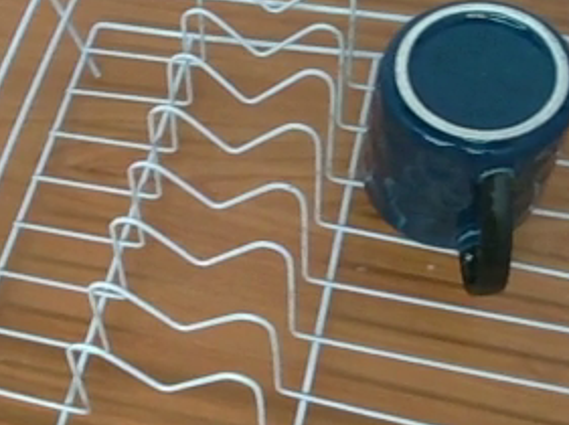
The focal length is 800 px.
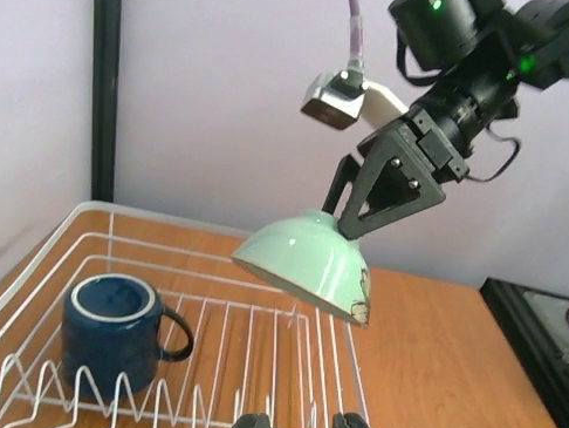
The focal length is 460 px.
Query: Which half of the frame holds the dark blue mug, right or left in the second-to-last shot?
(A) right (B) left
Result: A
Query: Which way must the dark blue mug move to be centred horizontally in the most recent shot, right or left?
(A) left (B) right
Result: B
